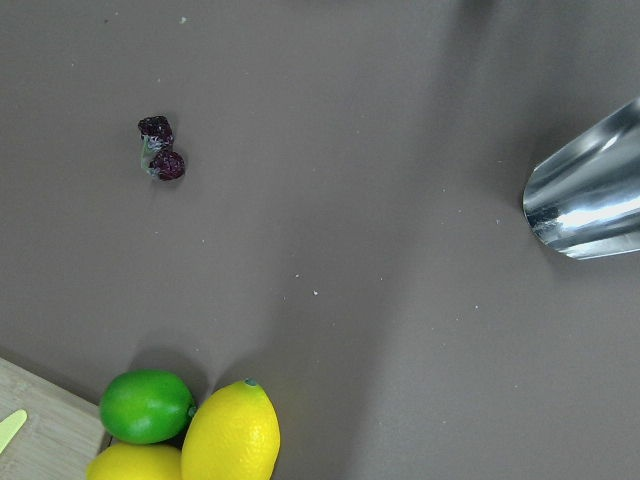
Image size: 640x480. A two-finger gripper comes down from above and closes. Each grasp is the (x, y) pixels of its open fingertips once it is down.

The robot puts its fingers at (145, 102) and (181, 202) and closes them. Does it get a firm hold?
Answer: Yes

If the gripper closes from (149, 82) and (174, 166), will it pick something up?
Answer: No

